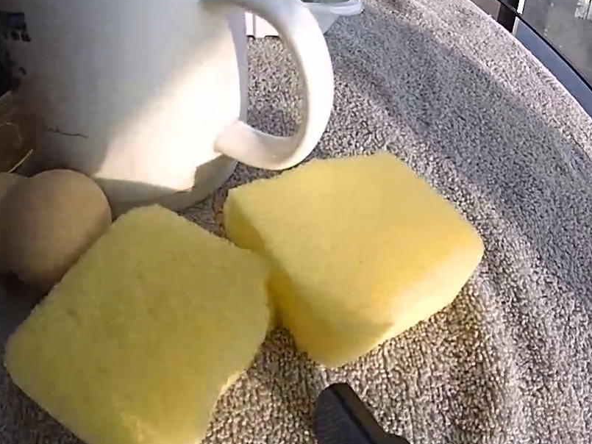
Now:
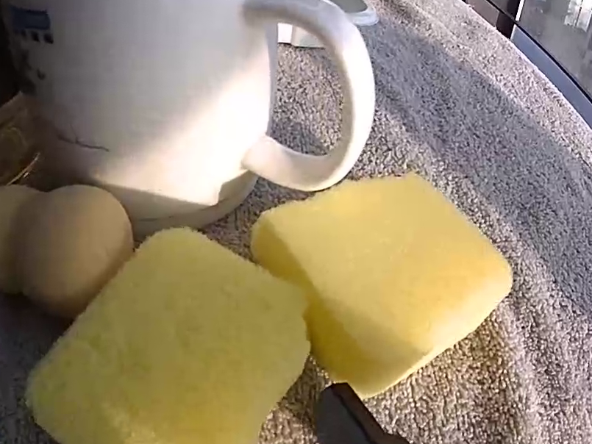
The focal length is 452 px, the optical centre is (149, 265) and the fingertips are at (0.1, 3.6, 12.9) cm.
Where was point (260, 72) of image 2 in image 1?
[223, 59]
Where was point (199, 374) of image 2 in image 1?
[165, 340]
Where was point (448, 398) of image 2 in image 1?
[422, 369]
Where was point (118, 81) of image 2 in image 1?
[92, 74]
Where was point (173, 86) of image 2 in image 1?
[142, 76]
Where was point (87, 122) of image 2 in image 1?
[66, 112]
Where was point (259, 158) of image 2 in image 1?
[231, 141]
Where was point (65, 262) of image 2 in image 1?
[46, 239]
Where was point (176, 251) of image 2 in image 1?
[146, 226]
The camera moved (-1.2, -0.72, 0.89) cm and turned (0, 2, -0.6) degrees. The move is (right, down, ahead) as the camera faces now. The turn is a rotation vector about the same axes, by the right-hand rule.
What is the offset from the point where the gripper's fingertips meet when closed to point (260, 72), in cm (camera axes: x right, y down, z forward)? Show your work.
Same point in image 1: (223, 59)
Lens distortion: large, but it mostly cancels out here
Without the rotation = (223, 59) rotated by (0, -2, 0.6) degrees = (209, 61)
Shift in x = 209 - 260 = -51 px
Pixels from centre = 209 - 149 = 60 px
Depth = (focal length × move right - pixels from centre × move ahead) / shift = (452 × (-1.2) - 60 × 0.89) / (-51) = (-542.4 - 53.4) / (-51) = -595.8 / (-51) = 11.7 cm
Right of the camera ≈ 3.2 cm
Down from the camera ≈ -5.5 cm
Offset = (right, down, depth) - fingertips = (3.2, -5.5, 11.7) - (0.1, 3.6, 12.9) = (3.1, -9.1, -1.2) cm
If I closed now, would that point be between the fingertips? no
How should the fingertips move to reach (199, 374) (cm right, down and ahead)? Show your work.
Same point in image 1: (165, 340)
Lens distortion: small
Without the rotation = (165, 340) rotated by (0, -2, 0.6) degrees = (148, 340)
Shift in x = 148 - 199 = -51 px
Pixels from centre = 148 - 149 = -1 px
Depth = (focal length × move right - pixels from centre × move ahead) / shift = (452 × (-1.2) - (-1) × 0.89) / (-51) = (-542.4 - (-0.89)) / (-51) = -541.51 / (-51) = 10.6 cm
Right of the camera = (x - centre x) × depth / focal length = (199 - 149) × 10.6 / 452 = 1.2 cm
Down from the camera = (y - centre y) × depth / focal length = (374 - 265) × 10.6 / 452 = 2.6 cm
Offset = (right, down, depth) - fingertips = (1.2, 2.6, 10.6) - (0.1, 3.6, 12.9) = (1.1, -1.0, -2.3) cm
If I closed now, would that point be between the fingertips? maybe
